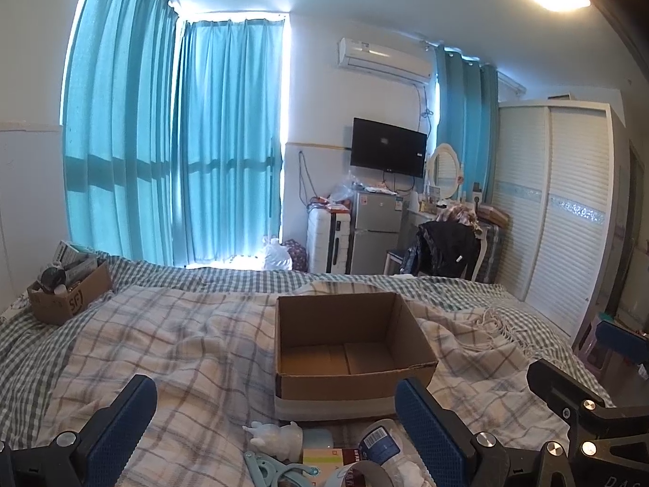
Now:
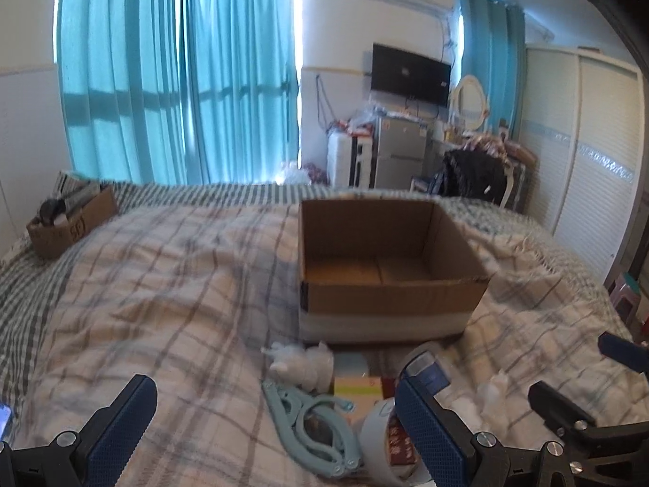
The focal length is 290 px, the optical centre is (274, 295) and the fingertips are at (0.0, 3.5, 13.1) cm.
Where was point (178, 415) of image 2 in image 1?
[179, 477]
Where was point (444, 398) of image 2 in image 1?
[394, 463]
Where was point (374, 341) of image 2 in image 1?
[338, 419]
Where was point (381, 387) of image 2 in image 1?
[342, 456]
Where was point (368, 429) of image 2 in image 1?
out of view
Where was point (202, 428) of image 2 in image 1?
out of view
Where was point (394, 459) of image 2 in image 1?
out of view
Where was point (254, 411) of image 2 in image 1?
[237, 476]
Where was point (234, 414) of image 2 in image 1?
[222, 477]
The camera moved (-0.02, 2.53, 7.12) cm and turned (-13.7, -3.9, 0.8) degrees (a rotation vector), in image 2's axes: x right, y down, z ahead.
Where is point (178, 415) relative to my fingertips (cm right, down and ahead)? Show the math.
In image 1: (179, 477)
Lens distortion: too large to triangulate
Depth: about 19.0 cm
Right of the camera: about -7.0 cm
Down from the camera: about 8.7 cm
From the fingertips = (right, down, depth) - fingertips = (-7.0, 8.7, 19.0) - (0.0, 3.5, 13.1) = (-7.0, 5.2, 5.9) cm
Would closing now pinch that exact spot? no
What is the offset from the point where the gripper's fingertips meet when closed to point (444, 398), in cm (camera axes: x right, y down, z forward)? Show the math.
In image 1: (394, 463)
Lens distortion: too large to triangulate
Depth: about 21.8 cm
Right of the camera: about 15.4 cm
Down from the camera: about 9.3 cm
From the fingertips = (right, down, depth) - fingertips = (15.4, 9.3, 21.8) - (0.0, 3.5, 13.1) = (15.4, 5.8, 8.7) cm
Would closing now pinch that exact spot? no
